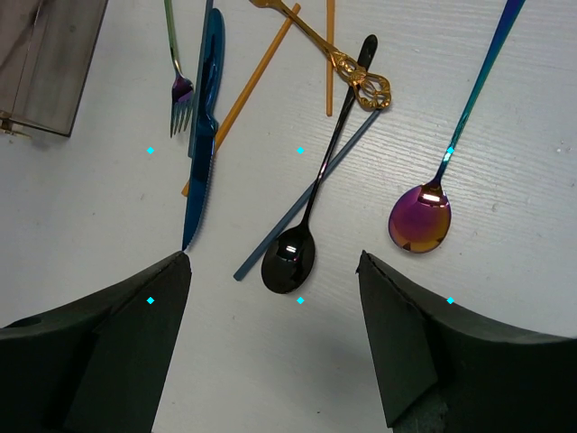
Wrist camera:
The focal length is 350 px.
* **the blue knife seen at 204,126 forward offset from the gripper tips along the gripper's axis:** 18.0 centimetres
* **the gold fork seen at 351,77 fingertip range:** 18.4 centimetres
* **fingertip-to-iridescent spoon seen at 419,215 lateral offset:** 9.4 centimetres to the right
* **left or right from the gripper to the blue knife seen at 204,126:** Left
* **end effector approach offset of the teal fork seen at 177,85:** 22.0 centimetres
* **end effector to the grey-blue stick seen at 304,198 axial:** 11.2 centimetres
